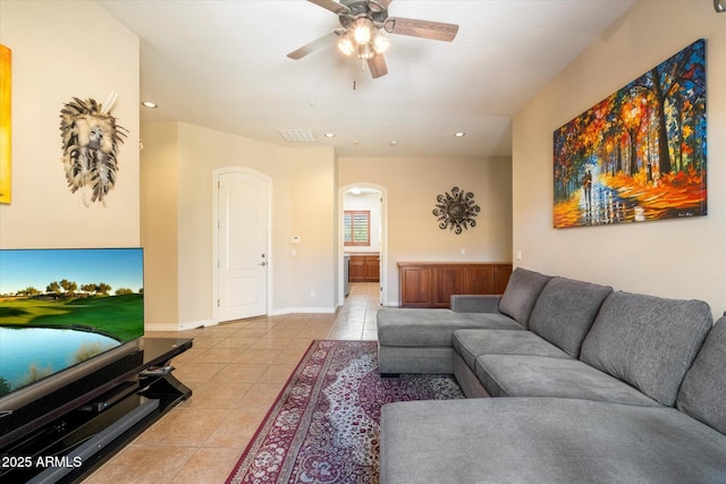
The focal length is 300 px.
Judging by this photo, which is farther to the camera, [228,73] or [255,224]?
[255,224]

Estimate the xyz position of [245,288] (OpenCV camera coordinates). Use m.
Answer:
(-1.80, 0.71, 4.62)

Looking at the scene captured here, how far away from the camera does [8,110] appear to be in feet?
4.77

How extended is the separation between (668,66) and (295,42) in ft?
7.91

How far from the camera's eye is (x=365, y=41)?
1.82m

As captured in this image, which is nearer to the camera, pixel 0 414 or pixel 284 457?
pixel 0 414

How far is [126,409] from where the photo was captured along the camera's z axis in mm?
1896

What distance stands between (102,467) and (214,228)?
3160 millimetres

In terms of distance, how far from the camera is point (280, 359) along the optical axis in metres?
3.04

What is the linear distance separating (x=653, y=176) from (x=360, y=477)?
2.36m

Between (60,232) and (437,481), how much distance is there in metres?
2.26

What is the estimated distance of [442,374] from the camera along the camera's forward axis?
263 centimetres

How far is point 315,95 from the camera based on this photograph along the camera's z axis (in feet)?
10.6

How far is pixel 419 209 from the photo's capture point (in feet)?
19.2

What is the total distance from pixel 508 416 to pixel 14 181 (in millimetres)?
2556

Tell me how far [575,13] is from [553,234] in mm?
1766

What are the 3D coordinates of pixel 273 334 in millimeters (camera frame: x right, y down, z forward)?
(-1143, 1194, 3871)

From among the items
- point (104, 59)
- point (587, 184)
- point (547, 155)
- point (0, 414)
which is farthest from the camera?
point (547, 155)

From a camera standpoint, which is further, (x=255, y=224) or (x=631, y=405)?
(x=255, y=224)

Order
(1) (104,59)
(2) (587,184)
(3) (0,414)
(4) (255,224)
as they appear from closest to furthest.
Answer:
(3) (0,414)
(1) (104,59)
(2) (587,184)
(4) (255,224)

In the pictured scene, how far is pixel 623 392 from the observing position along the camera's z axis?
4.74 feet

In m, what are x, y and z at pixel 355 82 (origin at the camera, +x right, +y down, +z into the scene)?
(-0.07, -1.56, 2.94)

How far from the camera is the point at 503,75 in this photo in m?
2.82
